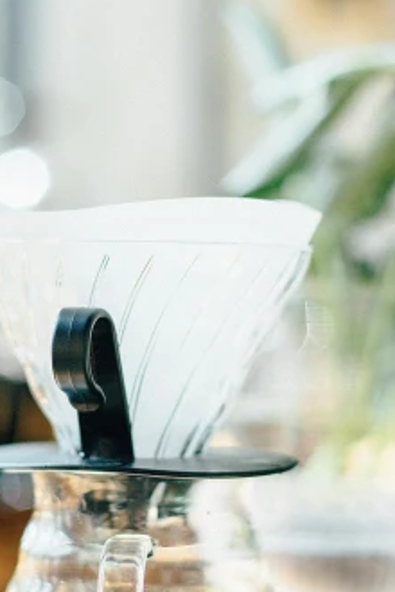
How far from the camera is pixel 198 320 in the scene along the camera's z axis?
0.63m

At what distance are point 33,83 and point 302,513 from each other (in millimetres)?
2526

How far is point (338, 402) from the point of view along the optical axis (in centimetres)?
97

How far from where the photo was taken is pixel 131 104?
3.55 m

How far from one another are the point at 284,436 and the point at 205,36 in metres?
2.82

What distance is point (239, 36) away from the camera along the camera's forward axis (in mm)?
1077

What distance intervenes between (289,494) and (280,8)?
3098 millimetres

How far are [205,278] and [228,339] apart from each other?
0.03 metres

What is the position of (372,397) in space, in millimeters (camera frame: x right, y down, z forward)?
(108, 63, 971)

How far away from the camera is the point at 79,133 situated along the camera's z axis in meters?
3.44

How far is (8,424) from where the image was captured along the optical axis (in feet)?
7.25

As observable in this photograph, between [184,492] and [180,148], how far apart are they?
10.0ft

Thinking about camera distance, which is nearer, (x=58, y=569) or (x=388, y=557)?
(x=58, y=569)

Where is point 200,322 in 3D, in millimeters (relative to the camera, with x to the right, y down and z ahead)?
(1, 10, 627)

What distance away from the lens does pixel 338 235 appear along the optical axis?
3.25ft

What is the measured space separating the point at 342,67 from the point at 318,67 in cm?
3

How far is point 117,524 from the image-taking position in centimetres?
61

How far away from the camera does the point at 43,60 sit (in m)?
3.38

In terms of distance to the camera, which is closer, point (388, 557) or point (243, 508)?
point (243, 508)

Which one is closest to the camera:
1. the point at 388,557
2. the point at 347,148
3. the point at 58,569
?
the point at 58,569

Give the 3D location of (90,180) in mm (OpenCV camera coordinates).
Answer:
(-234, -254, 3420)

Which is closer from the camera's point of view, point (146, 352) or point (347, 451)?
point (146, 352)

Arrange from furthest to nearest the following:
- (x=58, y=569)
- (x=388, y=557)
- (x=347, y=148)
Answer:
(x=347, y=148) > (x=388, y=557) > (x=58, y=569)
